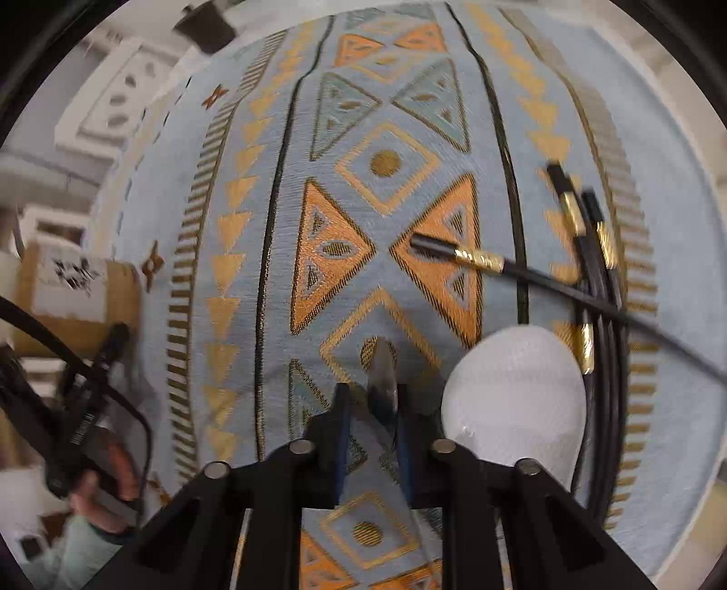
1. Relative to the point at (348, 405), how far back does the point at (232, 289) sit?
47 millimetres.
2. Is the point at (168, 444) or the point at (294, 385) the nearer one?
The point at (294, 385).
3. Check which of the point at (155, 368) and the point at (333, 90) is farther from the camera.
The point at (155, 368).
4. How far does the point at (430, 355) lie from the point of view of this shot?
122 millimetres.
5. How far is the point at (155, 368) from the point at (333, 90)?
248 millimetres.
